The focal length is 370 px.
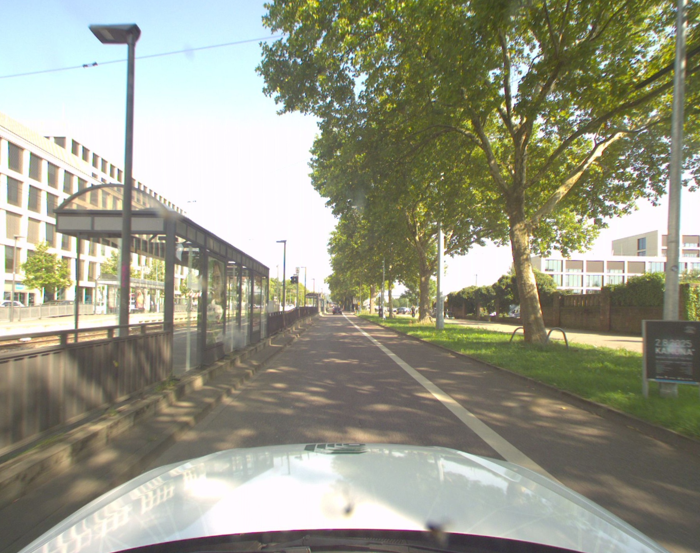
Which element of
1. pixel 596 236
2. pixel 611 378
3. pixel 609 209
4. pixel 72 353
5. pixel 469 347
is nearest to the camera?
pixel 611 378

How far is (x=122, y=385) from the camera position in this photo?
4.08 metres

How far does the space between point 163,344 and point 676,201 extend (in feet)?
25.8

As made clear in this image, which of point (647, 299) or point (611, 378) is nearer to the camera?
point (611, 378)

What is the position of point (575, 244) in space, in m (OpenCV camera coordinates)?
(15.28, -2.06, 26.63)

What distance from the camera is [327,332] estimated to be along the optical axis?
21132 mm

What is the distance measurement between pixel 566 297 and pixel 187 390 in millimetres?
27125

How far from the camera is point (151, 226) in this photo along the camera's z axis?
5.55 metres

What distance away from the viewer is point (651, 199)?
54.6 ft

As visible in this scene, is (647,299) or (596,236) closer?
(647,299)

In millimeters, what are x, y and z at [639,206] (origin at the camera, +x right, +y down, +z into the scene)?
(13639, -3205, 18755)

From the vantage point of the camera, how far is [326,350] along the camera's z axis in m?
12.4

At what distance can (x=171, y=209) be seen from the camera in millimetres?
5565

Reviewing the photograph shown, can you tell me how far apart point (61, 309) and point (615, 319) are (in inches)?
1314

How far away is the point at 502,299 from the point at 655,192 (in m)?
20.1

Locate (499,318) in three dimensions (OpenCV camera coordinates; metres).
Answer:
(13.98, 3.93, 35.78)

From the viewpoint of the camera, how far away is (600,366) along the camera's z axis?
8.51m

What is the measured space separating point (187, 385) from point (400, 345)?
369 inches

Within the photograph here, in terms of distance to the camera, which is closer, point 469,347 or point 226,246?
point 226,246

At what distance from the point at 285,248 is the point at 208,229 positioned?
13.0m

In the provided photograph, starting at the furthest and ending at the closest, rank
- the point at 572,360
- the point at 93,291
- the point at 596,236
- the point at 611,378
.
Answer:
the point at 93,291 → the point at 596,236 → the point at 572,360 → the point at 611,378

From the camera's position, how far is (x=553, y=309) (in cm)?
2766

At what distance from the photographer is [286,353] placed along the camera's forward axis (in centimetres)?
1162
